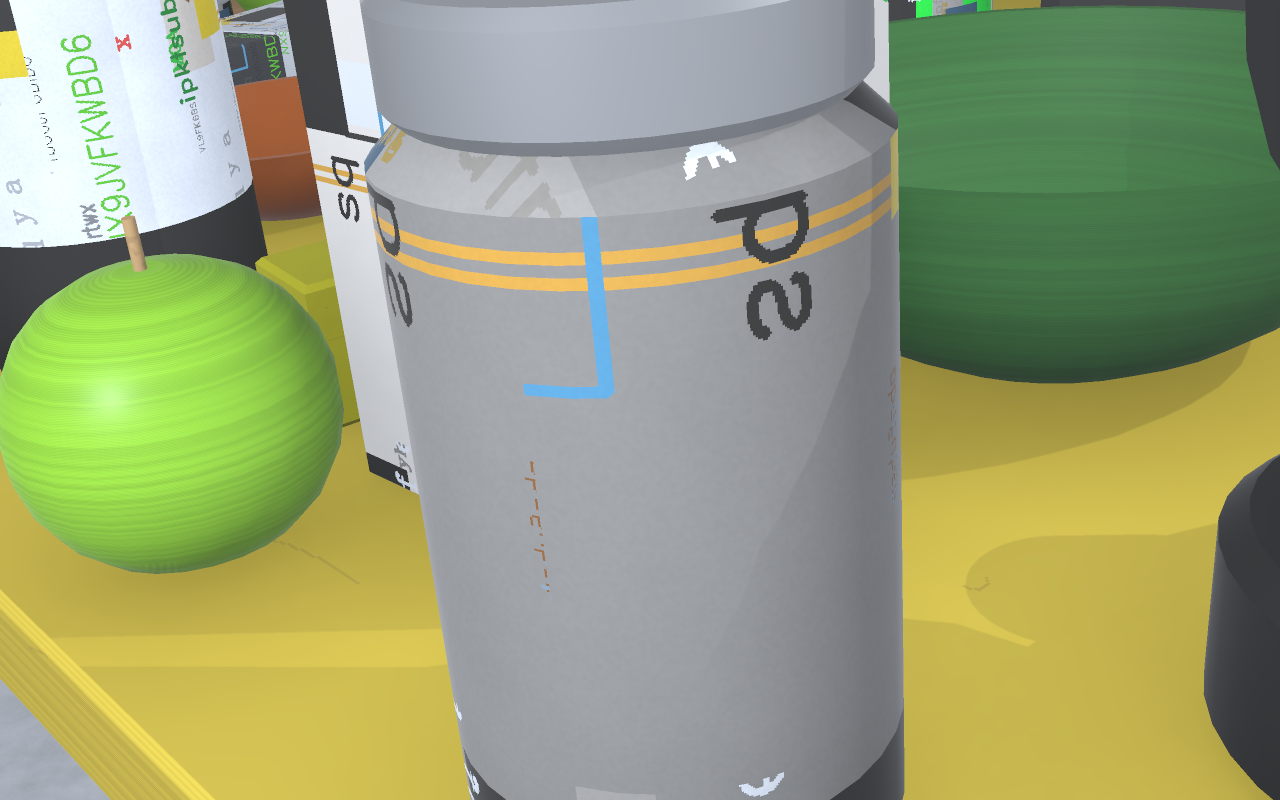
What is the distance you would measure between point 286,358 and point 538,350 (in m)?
0.130

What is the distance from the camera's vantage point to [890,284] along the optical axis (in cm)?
16.9

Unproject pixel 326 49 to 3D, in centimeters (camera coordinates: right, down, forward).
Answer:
(-5.9, -6.6, 27.6)

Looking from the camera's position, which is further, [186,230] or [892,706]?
[186,230]

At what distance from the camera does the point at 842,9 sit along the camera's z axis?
152 mm

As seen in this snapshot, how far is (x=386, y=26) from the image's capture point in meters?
0.153

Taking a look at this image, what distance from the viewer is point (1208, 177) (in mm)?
395

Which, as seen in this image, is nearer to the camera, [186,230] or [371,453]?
[371,453]

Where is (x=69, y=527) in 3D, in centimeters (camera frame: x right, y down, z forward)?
(-10.4, 2.3, 26.8)

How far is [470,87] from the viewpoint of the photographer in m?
0.148

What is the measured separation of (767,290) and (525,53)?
3.5 cm

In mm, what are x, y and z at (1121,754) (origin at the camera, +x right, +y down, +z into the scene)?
(72, 53, 220)

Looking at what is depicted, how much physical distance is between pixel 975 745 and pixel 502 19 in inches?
5.39

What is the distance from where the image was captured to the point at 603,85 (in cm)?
14.3

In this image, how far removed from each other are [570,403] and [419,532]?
0.149m

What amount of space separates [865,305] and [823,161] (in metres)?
0.019

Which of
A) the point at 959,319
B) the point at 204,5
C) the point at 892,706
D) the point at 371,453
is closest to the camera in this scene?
the point at 892,706

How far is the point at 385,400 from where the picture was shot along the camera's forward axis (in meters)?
0.307

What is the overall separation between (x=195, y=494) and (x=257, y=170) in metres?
0.223

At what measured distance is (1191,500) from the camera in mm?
284

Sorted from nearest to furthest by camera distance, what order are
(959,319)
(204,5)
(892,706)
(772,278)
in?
(772,278)
(892,706)
(959,319)
(204,5)

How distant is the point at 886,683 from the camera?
0.189 meters

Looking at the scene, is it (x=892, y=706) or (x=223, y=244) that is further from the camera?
(x=223, y=244)
